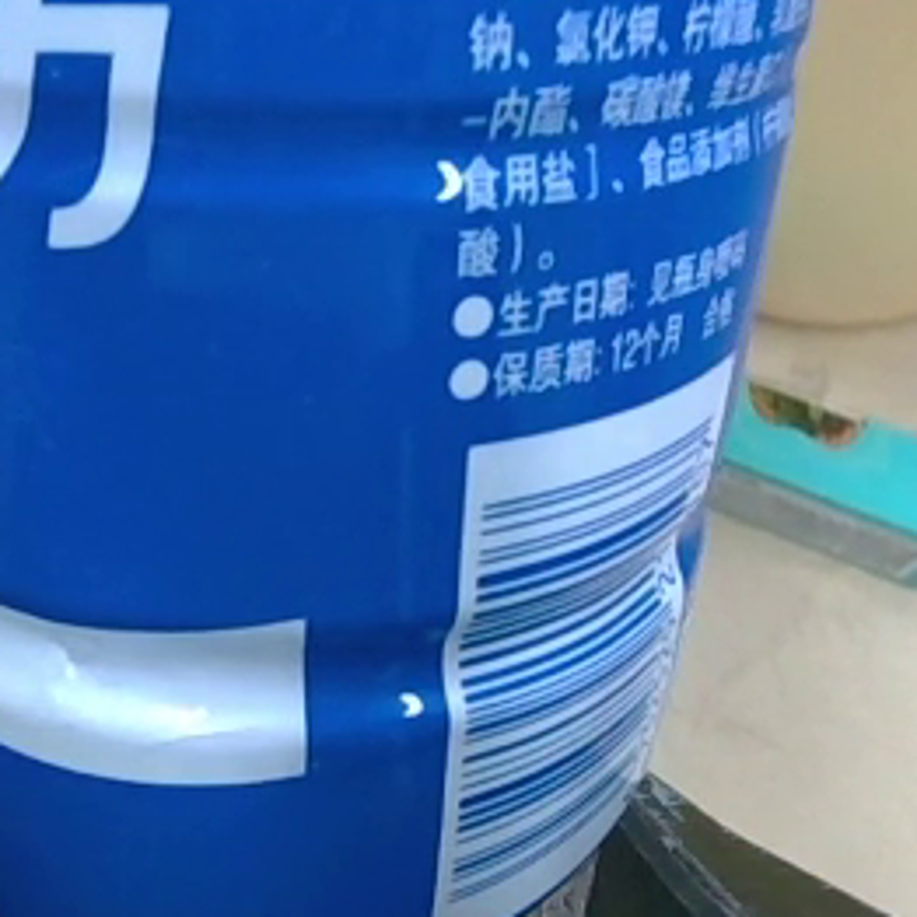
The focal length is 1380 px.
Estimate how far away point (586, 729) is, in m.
0.083
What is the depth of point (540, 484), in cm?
7.0
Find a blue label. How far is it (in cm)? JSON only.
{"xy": [281, 110], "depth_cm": 5.8}
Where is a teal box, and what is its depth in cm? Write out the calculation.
Position in the image: (880, 495)
Edge pixels: (831, 553), (875, 420)
Size in the image = sqrt((875 - 831)**2 + (553 - 420)**2) = 140 px
Physical size ~ 5.7 cm
Distance from the camera = focal length * physical size / size in the image = 1380 * 5.7 / 140 = 56.2 cm
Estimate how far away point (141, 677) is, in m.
0.072
